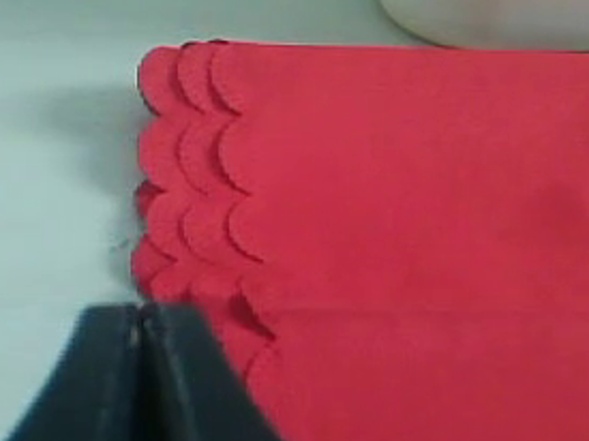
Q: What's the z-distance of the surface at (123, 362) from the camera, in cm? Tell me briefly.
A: Along the camera's viewing axis, the surface at (123, 362) is 10.0 centimetres out.
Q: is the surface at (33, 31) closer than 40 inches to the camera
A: yes
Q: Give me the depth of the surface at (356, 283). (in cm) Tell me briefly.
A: The estimated depth of the surface at (356, 283) from the camera is 36.5 centimetres.
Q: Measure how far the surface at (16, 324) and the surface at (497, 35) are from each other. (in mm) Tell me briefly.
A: Measured in 3D, the distance from the surface at (16, 324) to the surface at (497, 35) is 253 millimetres.
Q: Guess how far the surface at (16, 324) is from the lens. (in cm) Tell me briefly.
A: In this image, the depth of the surface at (16, 324) is roughly 34.7 centimetres.
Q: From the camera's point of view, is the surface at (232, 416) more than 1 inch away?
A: yes
